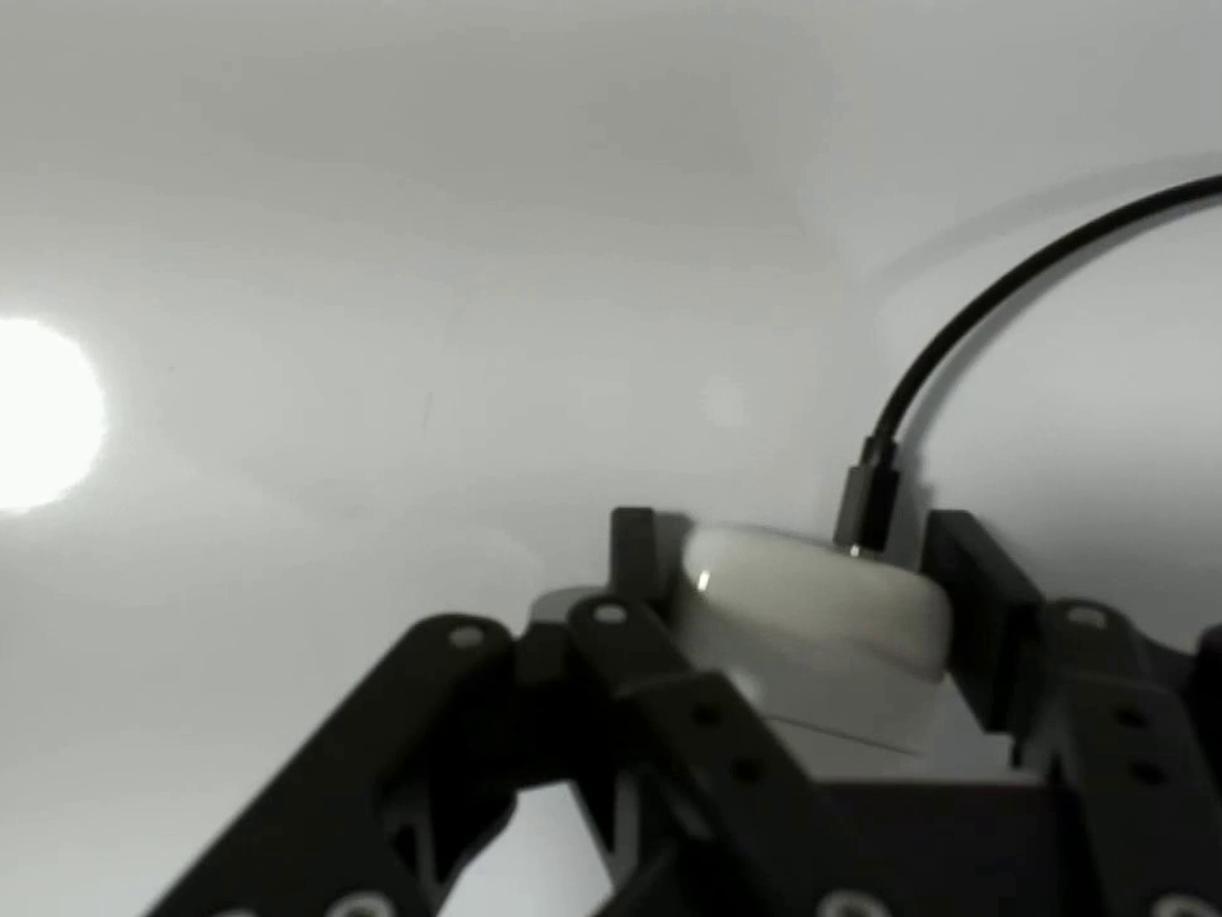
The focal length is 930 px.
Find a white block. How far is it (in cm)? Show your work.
Position in the image: (820, 624)
Endpoints: (682, 601), (947, 670)
Span in pixels = √((947 - 682)² + (670 - 601)²) = 274 px
Real span ≈ 4.4 cm
Depth = focal length · real span / span in pixels = 930 · 4.4 / 274 = 14.9 cm
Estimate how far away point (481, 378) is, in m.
0.17
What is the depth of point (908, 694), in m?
0.15
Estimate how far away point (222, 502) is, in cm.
17.1
